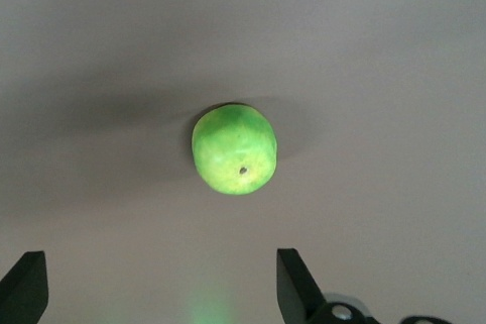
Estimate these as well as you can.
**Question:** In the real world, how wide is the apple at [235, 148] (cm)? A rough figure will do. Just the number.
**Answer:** 8

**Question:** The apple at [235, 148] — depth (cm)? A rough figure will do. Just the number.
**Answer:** 34

